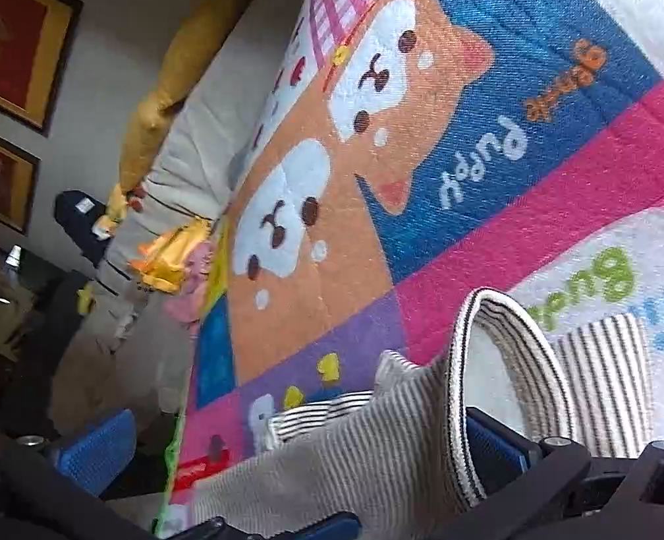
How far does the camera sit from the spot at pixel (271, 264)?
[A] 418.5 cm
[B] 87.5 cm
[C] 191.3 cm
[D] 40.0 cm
D

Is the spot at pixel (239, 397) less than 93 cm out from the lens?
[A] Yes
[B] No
A

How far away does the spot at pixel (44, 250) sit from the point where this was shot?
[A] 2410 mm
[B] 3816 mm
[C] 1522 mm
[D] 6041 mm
A

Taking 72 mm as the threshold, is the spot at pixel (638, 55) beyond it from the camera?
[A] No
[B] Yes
B

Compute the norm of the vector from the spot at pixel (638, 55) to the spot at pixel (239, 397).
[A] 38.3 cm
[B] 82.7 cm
A

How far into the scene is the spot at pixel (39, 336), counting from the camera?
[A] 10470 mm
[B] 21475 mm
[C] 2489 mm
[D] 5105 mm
C

